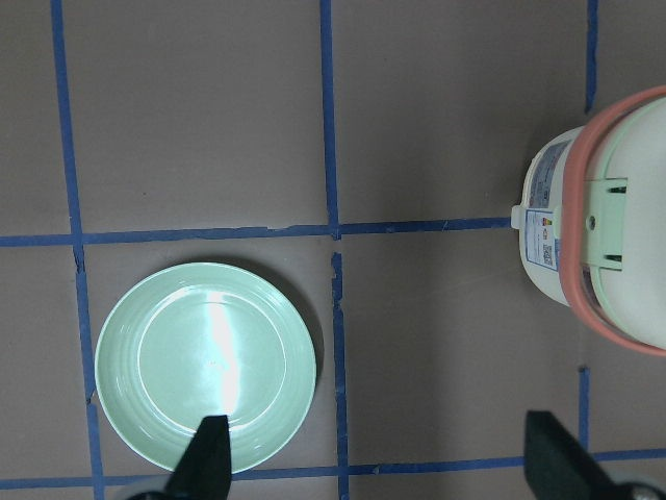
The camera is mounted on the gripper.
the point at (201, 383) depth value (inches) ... 18.5
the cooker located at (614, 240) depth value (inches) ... 11.5
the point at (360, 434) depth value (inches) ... 19.0
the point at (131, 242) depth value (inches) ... 18.0
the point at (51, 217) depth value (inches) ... 17.8
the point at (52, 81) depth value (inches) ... 17.4
